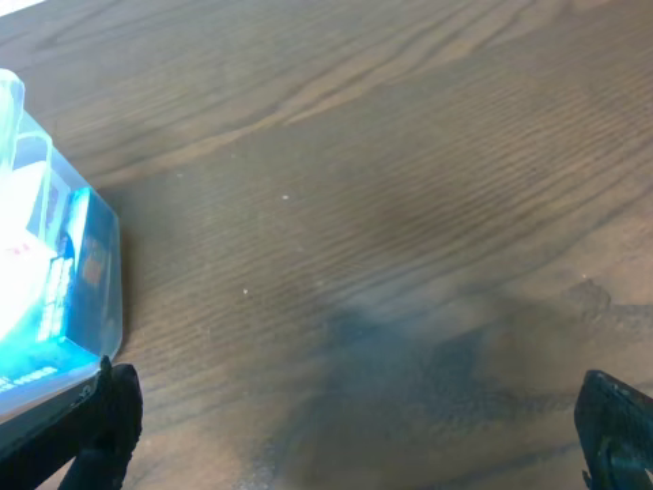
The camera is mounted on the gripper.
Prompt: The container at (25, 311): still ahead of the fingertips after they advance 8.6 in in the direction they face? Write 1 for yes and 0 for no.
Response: 0

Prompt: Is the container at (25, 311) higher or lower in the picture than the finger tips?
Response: higher

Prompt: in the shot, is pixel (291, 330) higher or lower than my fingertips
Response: higher

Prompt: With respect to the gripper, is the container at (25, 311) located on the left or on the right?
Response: left

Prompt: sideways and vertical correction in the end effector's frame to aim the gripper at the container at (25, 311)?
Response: 6.3 in to the left / 1.8 in down

